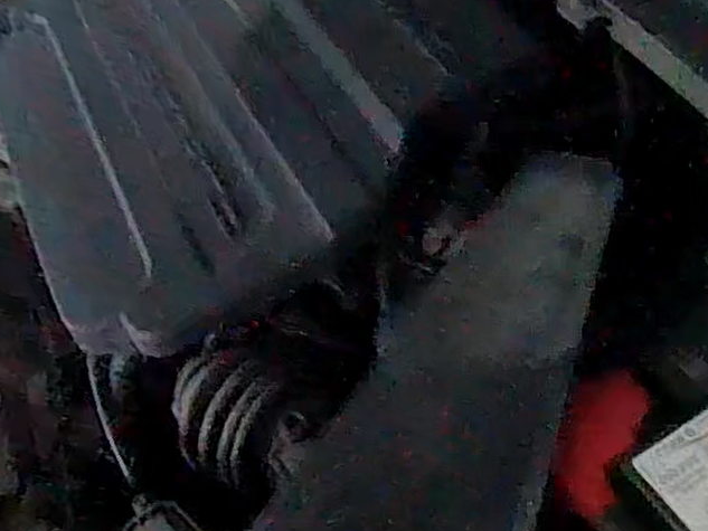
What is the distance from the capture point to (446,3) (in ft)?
1.78

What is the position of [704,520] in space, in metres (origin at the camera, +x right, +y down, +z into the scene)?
(0.173, 0.126, 0.326)

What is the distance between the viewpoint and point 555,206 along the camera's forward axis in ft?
1.46

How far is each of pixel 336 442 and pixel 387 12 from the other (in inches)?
13.08

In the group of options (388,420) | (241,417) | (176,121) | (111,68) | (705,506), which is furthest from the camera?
(111,68)

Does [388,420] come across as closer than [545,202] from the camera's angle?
Yes

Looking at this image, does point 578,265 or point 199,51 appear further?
point 199,51

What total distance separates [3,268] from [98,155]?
0.741 feet

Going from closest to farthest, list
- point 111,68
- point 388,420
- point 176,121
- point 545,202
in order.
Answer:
point 388,420 < point 545,202 < point 176,121 < point 111,68

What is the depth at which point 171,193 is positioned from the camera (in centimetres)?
53.3

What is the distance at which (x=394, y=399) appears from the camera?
0.41m

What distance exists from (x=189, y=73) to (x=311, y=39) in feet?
0.32

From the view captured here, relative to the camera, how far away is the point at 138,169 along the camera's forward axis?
22.10 inches

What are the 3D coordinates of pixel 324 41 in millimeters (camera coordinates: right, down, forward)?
(-16, -163, 572)

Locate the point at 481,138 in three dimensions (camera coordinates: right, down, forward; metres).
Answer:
(0.089, -0.086, 0.500)

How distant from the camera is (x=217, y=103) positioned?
1.881ft

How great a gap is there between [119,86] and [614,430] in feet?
1.54

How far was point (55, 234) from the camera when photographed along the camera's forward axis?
0.54 metres

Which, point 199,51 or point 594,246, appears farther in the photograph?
point 199,51

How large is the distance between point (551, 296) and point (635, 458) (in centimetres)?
10.4

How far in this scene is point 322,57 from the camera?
1.844ft

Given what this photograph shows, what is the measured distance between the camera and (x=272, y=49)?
0.58m

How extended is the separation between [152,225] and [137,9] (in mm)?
243
